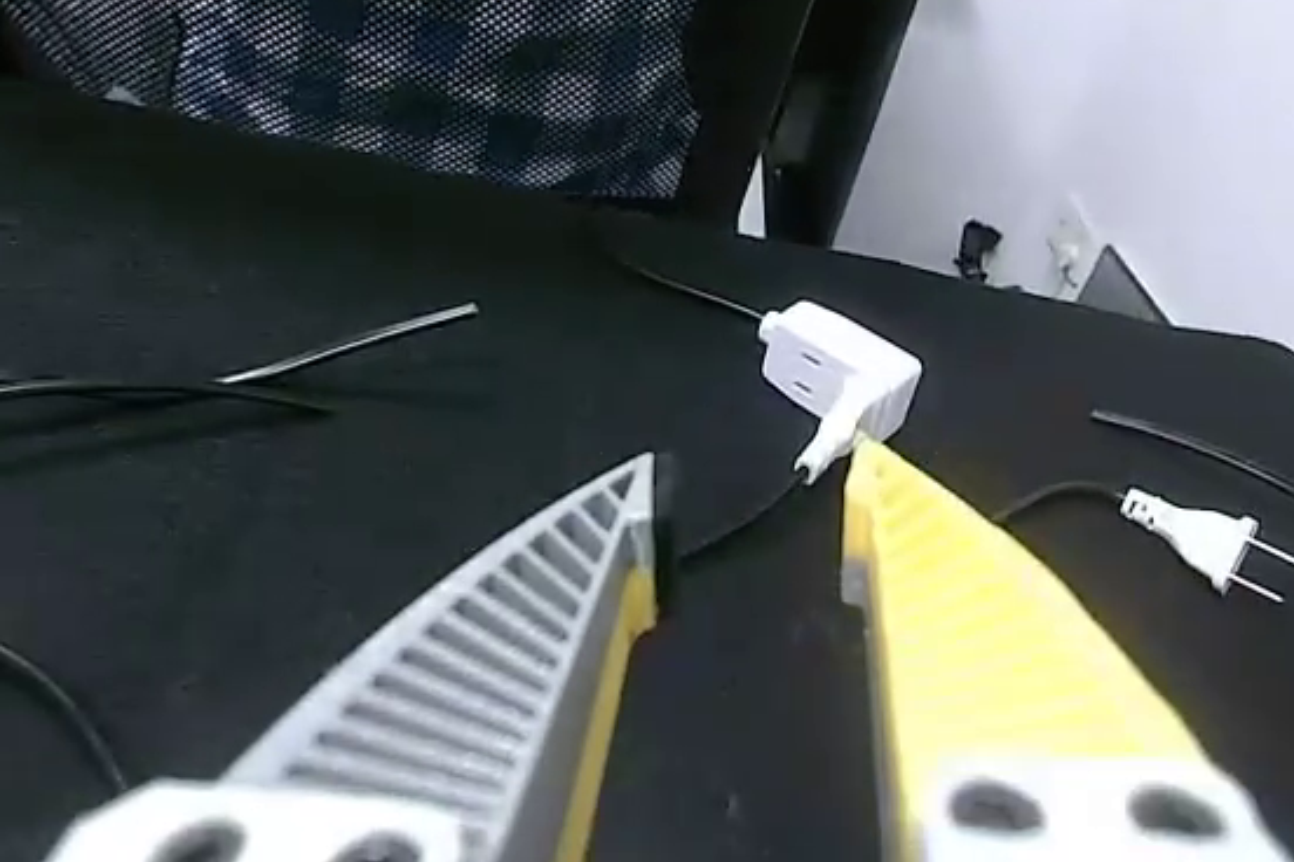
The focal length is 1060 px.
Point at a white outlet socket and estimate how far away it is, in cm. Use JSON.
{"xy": [840, 375], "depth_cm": 33.3}
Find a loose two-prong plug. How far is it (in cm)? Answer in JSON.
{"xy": [1208, 542], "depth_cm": 32.5}
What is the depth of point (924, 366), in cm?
38.7
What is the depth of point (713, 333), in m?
0.37
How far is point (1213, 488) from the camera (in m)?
0.37
